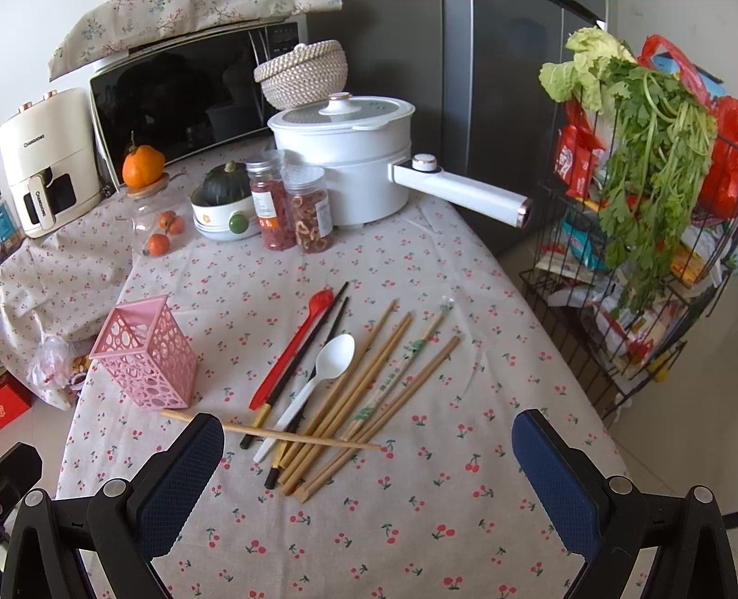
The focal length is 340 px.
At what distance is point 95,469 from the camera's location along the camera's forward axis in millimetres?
256

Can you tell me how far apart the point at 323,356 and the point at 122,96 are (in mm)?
614

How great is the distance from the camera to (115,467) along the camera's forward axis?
0.262 meters

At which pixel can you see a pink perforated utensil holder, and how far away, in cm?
[145,360], 26.5 cm

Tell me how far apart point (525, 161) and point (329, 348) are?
756mm

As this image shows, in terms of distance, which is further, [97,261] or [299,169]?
[97,261]

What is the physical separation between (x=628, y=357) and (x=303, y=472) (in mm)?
475

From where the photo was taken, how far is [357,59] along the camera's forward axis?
698 mm

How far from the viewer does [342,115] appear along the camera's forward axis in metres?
0.465

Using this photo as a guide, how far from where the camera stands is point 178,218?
0.569 metres

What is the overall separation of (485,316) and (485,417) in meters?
0.139

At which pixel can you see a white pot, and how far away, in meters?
(350, 138), 0.432 meters

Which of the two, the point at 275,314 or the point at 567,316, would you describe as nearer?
the point at 275,314

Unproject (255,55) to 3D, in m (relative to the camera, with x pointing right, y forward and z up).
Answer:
(-0.232, 0.521, 0.512)

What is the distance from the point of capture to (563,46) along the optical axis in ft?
2.043

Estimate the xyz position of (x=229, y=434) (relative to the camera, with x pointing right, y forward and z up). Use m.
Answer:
(-0.139, 0.302, -0.121)

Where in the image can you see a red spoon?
(289,350)

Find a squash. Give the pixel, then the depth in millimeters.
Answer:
(221, 198), 510 millimeters

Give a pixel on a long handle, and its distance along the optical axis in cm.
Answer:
(461, 189), 43.0 cm

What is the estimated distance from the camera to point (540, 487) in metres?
0.070

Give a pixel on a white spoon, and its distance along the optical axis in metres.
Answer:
(318, 377), 0.339 metres

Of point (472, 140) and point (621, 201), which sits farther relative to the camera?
point (472, 140)

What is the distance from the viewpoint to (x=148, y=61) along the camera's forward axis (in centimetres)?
41.0
